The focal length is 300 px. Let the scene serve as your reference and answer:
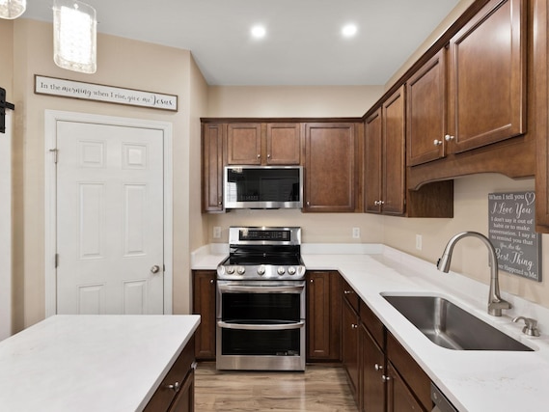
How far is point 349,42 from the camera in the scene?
242cm

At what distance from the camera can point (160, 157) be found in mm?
2476

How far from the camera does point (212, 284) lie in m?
2.67

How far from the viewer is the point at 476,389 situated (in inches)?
34.1

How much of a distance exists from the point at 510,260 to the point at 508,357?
23.5 inches

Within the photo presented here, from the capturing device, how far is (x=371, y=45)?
246 cm

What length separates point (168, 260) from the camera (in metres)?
2.51

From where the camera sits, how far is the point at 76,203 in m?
2.25

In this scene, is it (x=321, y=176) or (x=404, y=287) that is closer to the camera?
(x=404, y=287)

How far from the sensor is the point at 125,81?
7.81ft

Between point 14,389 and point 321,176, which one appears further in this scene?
point 321,176

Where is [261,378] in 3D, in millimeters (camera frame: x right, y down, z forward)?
(-104, 1441, 2517)

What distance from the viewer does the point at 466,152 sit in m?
1.34

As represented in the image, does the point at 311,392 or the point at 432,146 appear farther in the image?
the point at 311,392

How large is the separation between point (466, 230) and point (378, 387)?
105 centimetres

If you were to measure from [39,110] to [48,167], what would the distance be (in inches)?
15.9

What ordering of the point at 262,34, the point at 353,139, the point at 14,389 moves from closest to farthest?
1. the point at 14,389
2. the point at 262,34
3. the point at 353,139

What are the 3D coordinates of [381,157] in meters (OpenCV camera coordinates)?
(0.86, -0.39, 2.42)

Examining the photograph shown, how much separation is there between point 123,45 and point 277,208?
74.4 inches

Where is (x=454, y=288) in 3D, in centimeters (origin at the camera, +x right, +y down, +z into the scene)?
(112, 51, 186)

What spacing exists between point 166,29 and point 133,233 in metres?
1.57

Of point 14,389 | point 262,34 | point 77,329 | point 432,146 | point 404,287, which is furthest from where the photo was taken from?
point 262,34

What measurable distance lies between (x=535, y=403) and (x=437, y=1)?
2.17m
